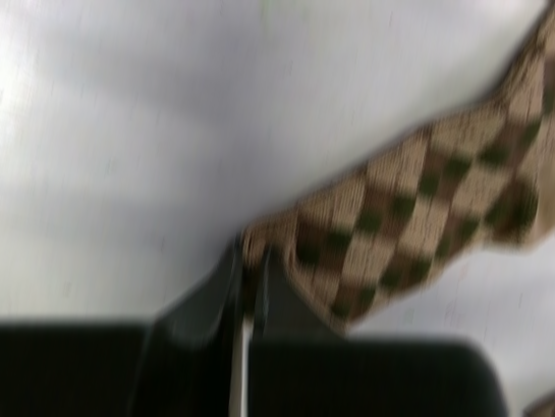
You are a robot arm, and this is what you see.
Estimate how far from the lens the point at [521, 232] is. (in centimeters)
~18 centimeters

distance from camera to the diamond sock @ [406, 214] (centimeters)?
~16 centimeters

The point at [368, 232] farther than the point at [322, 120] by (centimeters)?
~2 centimeters

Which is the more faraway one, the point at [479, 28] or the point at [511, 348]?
the point at [511, 348]

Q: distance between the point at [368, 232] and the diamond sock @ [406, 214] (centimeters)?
~2 centimeters

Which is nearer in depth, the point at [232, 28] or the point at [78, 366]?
the point at [78, 366]

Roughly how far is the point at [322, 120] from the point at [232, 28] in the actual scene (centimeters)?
~4 centimeters

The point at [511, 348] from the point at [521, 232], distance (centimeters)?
~15 centimeters

